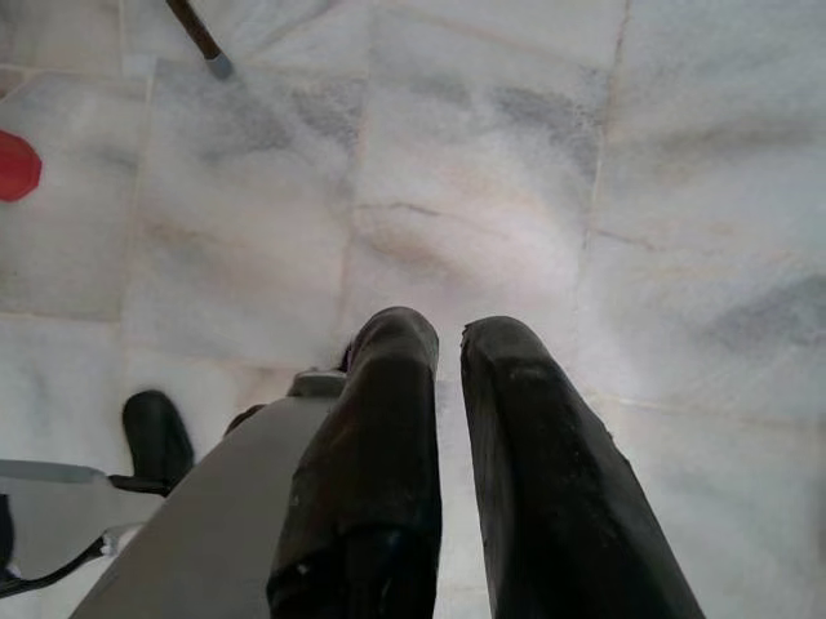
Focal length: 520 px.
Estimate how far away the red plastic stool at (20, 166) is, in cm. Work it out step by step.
Actual size ≈ 7.2 cm
Edges: (20, 138), (20, 197)
Apparent size = 197 − 138 = 59 px
Depth = focal length × actual size ÷ apparent size = 520 × 7.2 ÷ 59 = 63.5 cm
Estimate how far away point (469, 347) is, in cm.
8.9
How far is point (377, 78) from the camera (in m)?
0.625
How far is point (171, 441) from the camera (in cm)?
60.6
